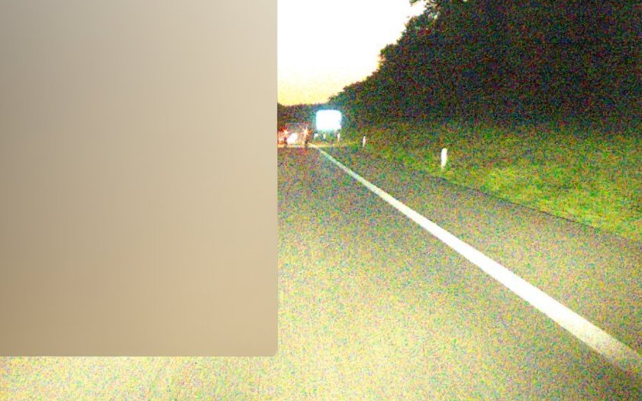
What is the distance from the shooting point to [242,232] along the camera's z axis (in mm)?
18809

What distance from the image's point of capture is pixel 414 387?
7.58 m

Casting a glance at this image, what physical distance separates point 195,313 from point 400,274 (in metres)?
3.68

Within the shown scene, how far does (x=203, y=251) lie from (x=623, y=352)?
7.85m

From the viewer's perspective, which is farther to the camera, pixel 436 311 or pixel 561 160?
pixel 561 160

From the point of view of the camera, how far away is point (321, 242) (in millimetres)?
17208

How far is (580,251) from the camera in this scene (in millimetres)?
16813

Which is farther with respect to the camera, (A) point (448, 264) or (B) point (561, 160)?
(B) point (561, 160)

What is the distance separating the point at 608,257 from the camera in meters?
16.2

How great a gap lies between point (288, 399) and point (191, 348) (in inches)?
65.8

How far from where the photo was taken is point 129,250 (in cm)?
1560

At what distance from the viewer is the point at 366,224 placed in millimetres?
20712

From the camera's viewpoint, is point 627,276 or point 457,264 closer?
point 627,276

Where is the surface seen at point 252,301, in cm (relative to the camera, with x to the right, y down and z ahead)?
(-63, 87, 1125)

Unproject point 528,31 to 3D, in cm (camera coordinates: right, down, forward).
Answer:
(969, -750, 5724)

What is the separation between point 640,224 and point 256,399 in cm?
1438

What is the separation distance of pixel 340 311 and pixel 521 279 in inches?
131

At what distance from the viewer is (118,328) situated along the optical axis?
957 cm

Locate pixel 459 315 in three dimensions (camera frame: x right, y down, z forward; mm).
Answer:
(1192, 936, 10659)

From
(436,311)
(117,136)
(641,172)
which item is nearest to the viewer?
(436,311)

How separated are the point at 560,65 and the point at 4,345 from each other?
49.9 m

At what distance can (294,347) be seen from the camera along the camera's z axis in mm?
9001

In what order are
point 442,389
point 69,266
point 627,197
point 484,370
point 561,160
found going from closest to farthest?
point 442,389, point 484,370, point 69,266, point 627,197, point 561,160
